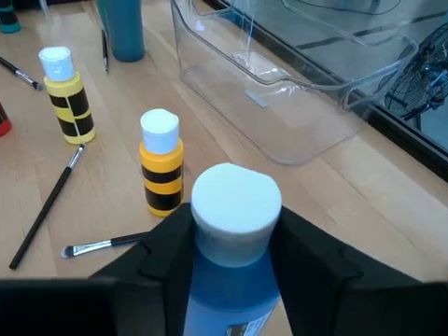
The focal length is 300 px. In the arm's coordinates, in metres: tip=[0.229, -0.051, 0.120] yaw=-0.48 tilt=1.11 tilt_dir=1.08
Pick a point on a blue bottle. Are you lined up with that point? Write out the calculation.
Blue bottle: at (230, 272)
Spot straight below the gripper: (235, 216)
Offset right in the picture ≈ -0.003 m
Offset up in the picture ≈ -0.021 m
Picture right, in the arm's axes = (cos(yaw), sin(yaw)) = (cos(-0.48), sin(-0.48)) = (0.887, -0.462)
Picture up, in the arm's axes = (-sin(yaw), cos(yaw)) = (0.462, 0.887)
Move = offset right × picture right + offset up × picture up = -0.003 × (0.887, -0.462) + (-0.021) × (0.462, 0.887) = (-0.012, -0.017) m
Target = tip + move = (0.229, -0.051) + (-0.012, -0.017) = (0.217, -0.068) m
Distance to move = √((-0.012)² + (-0.017)²) = 0.021 m
Lined up (within 0.02 m)? 0.021 ≥ 0.02, so no
